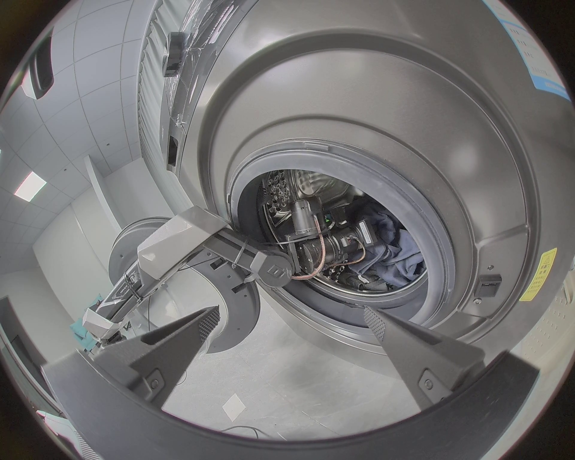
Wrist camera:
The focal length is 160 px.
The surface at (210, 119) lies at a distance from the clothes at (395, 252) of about 34.9 cm.
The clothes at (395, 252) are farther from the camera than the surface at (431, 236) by 17.4 cm.
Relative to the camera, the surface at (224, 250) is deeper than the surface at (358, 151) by 13.2 cm.
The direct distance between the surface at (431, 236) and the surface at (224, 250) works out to 23.5 cm.
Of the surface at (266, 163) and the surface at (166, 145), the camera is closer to the surface at (266, 163).
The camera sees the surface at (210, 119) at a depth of 13.7 cm.
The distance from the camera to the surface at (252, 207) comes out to 25.4 cm.
